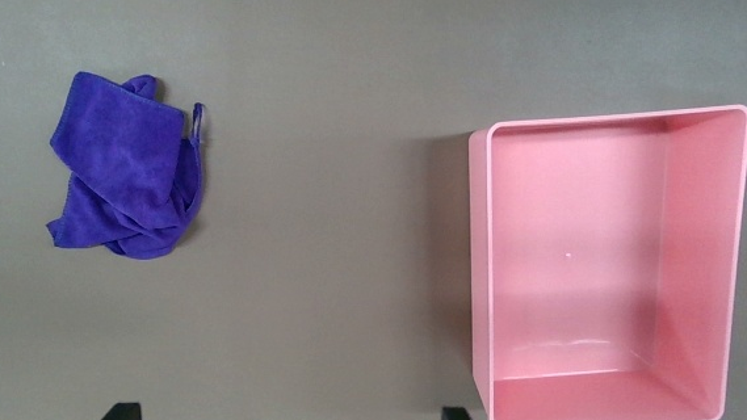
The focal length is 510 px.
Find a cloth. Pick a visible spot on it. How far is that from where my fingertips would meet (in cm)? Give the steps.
Where the fingertips would meet: pixel (296, 416), depth ≈ 16.4 cm
Cloth: pixel (124, 167), depth ≈ 55.1 cm
Forward = object depth - fingertip depth = 55.1 - 16.4 = 38.7 cm
Right of the fingertips ≈ -21.4 cm
Down from the fingertips ≈ -13.0 cm
Straight-line distance = sqrt(forward^2 + right^2 + down^2) = sqrt(38.7^2 + (-21.4)^2 + (-13.0)^2) = 46.1 cm
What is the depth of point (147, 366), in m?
0.62
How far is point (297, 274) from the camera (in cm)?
59.5
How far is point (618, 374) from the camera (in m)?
0.61
